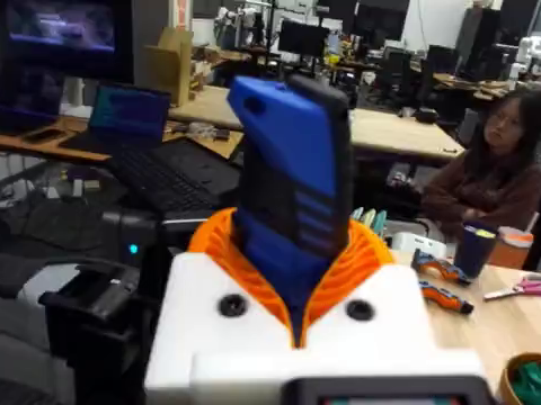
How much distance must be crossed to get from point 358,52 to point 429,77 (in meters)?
1.09

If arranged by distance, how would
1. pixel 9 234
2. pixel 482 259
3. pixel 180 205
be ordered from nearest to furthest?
pixel 482 259 → pixel 180 205 → pixel 9 234

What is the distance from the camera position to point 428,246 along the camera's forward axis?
0.97 meters

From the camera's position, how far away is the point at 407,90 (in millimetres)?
5000

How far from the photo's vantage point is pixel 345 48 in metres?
5.44

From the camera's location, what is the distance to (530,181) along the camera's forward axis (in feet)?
4.86

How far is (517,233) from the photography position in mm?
1178

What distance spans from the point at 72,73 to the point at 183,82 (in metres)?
0.60

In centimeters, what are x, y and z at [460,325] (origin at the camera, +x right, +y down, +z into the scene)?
(32.9, 21.4, 70.3)

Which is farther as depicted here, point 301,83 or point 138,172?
point 138,172

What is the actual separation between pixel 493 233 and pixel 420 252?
0.488ft

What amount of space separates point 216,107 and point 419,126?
1.47 meters

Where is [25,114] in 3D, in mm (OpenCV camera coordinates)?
(-1087, -394, 1874)

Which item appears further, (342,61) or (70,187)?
(342,61)

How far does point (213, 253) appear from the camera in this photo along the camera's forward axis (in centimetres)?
16.6

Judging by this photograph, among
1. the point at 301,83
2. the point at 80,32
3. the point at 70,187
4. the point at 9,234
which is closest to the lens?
the point at 301,83

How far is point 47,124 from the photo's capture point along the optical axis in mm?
1812

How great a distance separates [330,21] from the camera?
540.5 cm

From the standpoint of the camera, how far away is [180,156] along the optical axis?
124.9 cm

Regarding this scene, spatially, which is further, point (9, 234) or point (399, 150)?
point (399, 150)

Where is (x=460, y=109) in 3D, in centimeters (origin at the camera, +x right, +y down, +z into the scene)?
(222.5, -109.2, 472.0)

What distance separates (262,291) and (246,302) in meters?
0.01

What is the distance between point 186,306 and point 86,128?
6.104 feet
